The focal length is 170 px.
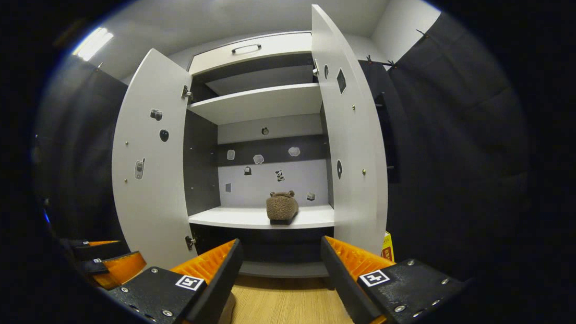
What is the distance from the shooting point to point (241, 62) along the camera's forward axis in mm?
472

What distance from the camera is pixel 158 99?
0.335 metres

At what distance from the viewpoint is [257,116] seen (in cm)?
68.2

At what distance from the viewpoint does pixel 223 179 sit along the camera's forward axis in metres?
0.740

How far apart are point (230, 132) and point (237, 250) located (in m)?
0.708

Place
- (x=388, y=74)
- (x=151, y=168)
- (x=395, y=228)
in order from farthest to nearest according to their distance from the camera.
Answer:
1. (x=388, y=74)
2. (x=395, y=228)
3. (x=151, y=168)

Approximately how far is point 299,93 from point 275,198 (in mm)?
374

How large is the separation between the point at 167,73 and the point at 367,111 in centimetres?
56.0

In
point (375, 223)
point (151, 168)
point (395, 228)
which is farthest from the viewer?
point (395, 228)

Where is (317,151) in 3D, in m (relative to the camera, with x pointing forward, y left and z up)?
(0.724, -0.131, 0.052)

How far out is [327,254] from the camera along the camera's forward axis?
0.123 meters

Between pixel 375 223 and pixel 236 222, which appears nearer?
pixel 375 223

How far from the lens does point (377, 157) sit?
6.77 inches

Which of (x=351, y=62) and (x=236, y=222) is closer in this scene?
(x=351, y=62)

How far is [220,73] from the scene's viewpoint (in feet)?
1.700

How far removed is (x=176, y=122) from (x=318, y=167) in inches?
23.36

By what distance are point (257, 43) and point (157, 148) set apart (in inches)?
21.10

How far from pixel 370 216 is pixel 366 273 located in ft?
0.374

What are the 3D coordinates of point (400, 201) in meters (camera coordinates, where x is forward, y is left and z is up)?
(0.744, -0.626, -0.247)

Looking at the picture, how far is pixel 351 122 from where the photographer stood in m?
0.238

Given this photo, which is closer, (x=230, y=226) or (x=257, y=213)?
(x=230, y=226)

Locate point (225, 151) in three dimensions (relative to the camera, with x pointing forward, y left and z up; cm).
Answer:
(74.6, 29.5, 5.6)

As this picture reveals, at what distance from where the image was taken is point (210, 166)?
2.174ft
